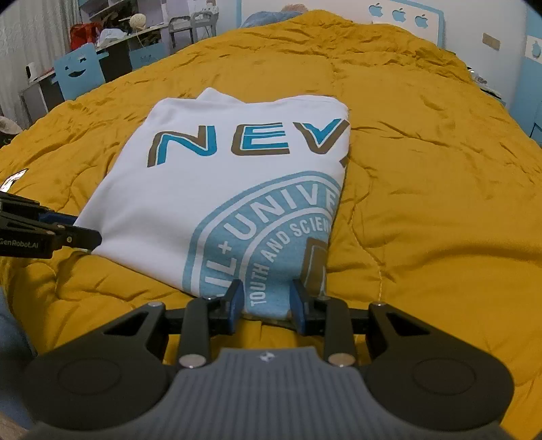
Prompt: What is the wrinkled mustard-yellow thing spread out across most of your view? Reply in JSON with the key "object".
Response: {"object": "quilt"}

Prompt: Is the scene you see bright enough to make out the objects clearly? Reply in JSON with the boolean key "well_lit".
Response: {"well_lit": true}

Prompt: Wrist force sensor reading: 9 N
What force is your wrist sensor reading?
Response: 9 N

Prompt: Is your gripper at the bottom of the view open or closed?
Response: Your gripper is open, with a gap between its two fingers.

Prompt: Report the depth value at the quilt at (423, 203). Answer in a sentence.
Response: The range from the camera to the quilt at (423, 203) is 0.202 metres.

